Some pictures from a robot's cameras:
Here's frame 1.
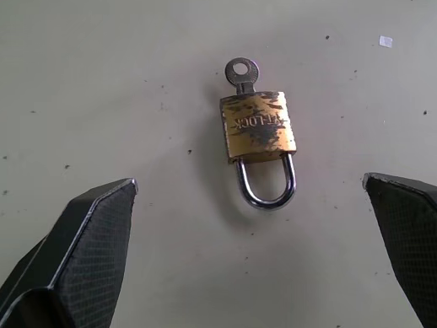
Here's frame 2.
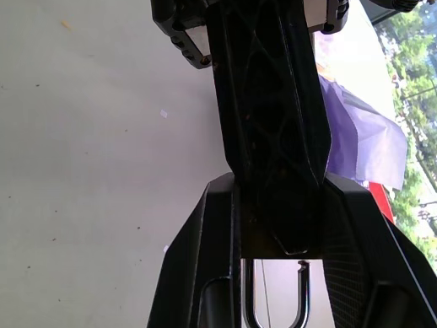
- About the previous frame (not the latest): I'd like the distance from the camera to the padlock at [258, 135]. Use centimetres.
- 11.4 centimetres
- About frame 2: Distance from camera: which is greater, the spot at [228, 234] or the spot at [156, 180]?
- The spot at [156, 180]
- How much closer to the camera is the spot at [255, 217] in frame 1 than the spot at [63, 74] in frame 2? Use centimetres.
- 7.1 centimetres
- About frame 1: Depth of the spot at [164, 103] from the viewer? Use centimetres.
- 12.8 centimetres
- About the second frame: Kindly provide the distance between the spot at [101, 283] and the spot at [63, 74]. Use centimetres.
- 11.7 centimetres
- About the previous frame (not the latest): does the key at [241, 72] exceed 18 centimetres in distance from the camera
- No
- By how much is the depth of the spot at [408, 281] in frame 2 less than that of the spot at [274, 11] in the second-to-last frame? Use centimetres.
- 8.4 centimetres
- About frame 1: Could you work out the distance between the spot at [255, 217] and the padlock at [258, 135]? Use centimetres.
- 2.8 centimetres
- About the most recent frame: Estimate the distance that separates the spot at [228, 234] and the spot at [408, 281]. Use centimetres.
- 3.3 centimetres
